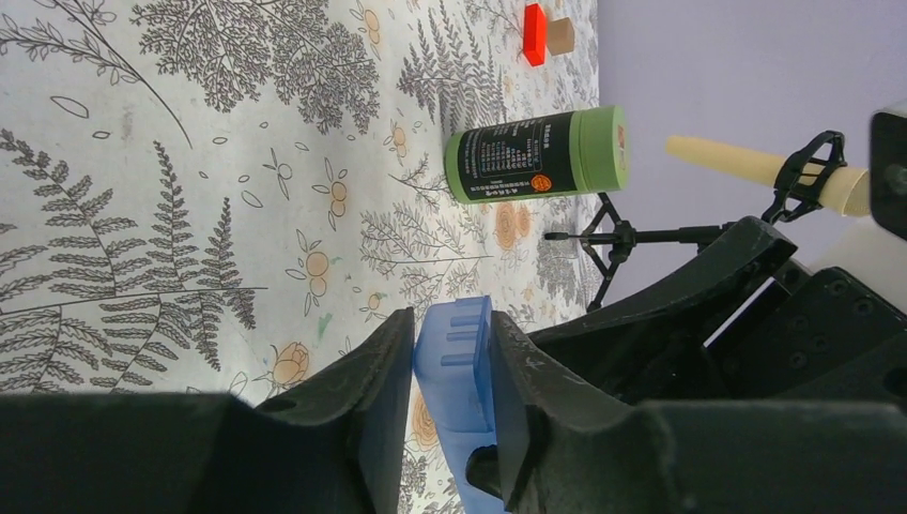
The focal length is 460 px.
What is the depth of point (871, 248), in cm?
14.4
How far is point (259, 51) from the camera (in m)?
0.179
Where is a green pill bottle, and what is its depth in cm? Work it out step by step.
Location: (558, 154)
Endpoints: (445, 168), (628, 146)
Apparent span = √((628 − 445)² + (168 − 146)²) = 184 px
Actual span ≈ 11.2 cm
Depth = focal length × actual span / apparent span = 460 × 11.2 / 184 = 28.0 cm
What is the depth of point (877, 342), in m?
0.125
